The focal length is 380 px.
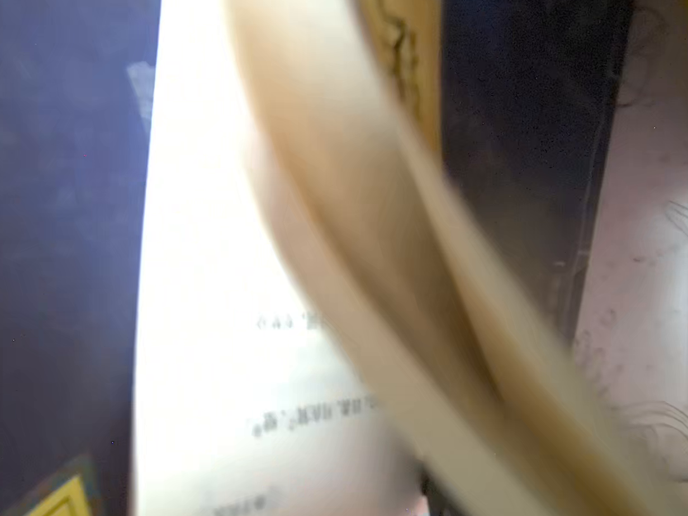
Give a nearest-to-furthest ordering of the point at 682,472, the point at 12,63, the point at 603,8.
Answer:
the point at 12,63, the point at 603,8, the point at 682,472

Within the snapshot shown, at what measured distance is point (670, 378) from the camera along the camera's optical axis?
175mm

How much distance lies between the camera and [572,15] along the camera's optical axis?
0.439 feet

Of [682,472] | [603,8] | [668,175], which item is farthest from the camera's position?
[682,472]

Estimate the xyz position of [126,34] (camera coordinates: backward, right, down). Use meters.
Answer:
(-0.072, -0.045, -0.043)

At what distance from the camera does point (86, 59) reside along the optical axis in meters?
0.070

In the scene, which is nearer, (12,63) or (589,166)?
(12,63)

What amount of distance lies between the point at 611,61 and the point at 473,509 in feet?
0.452

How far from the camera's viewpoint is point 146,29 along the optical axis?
0.242 feet

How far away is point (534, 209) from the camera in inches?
5.47

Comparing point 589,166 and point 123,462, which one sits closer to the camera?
point 123,462

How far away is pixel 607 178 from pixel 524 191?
0.113 feet

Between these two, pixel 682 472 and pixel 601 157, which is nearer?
pixel 601 157

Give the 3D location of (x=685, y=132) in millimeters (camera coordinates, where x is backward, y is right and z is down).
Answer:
(-159, 120, -42)

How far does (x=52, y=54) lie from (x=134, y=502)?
0.090m

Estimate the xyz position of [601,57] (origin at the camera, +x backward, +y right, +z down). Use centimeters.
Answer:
(-14.0, 8.2, -6.1)

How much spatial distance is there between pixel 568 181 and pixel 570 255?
0.93 inches

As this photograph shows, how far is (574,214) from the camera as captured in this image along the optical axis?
0.478 feet

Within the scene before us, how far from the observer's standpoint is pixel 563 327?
0.150 metres

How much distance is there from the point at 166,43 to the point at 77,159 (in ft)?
0.097

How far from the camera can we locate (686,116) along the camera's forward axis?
0.158m

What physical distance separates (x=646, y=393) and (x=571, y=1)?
5.46 inches

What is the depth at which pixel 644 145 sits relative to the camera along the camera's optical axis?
15.3 centimetres
